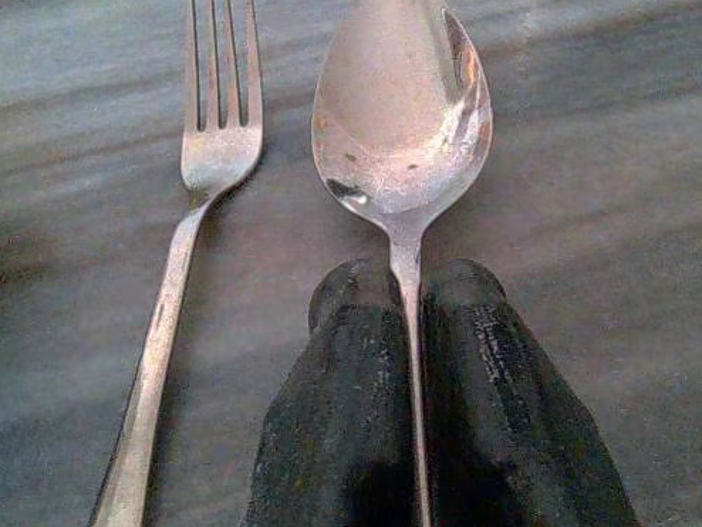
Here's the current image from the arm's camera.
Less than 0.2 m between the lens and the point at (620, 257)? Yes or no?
yes
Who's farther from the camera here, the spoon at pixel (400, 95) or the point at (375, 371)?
the spoon at pixel (400, 95)
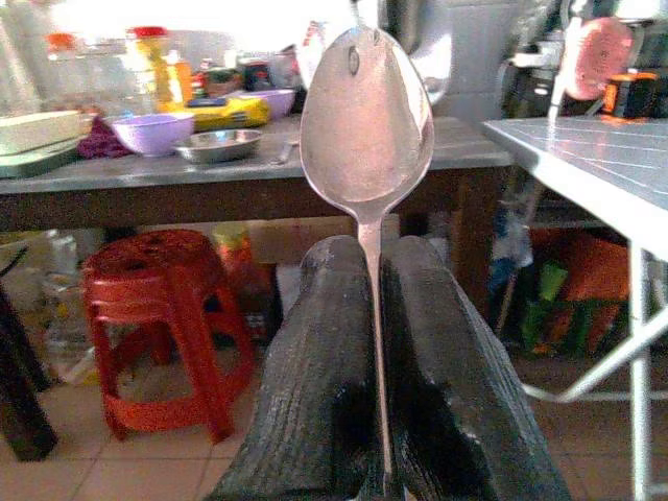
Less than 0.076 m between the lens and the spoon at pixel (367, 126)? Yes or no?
no
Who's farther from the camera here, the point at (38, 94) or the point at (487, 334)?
the point at (38, 94)
